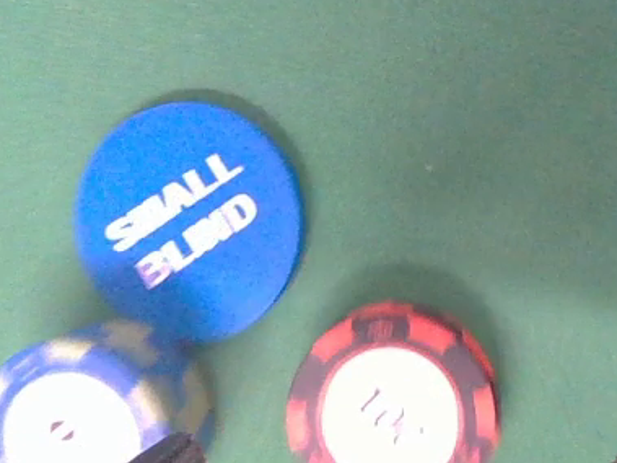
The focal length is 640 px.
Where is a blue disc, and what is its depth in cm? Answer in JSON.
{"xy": [188, 209], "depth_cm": 12.9}
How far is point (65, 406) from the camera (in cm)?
11.8
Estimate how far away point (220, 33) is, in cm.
13.0
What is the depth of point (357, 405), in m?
0.12
